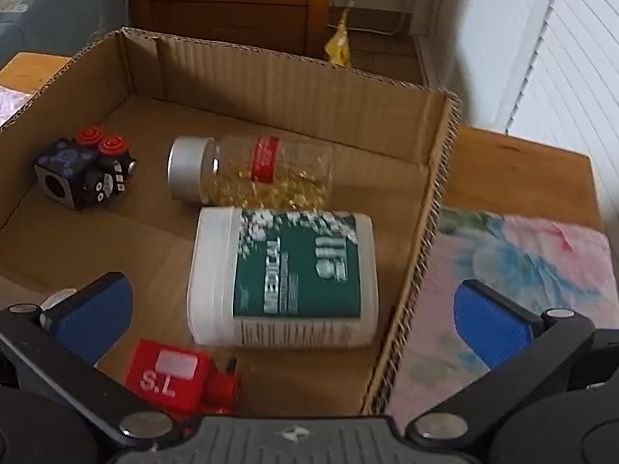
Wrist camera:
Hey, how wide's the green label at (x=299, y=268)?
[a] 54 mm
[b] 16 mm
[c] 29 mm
a
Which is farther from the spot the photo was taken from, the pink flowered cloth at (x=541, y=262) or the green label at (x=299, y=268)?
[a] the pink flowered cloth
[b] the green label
a
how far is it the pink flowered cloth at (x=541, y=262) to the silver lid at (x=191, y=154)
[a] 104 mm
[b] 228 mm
b
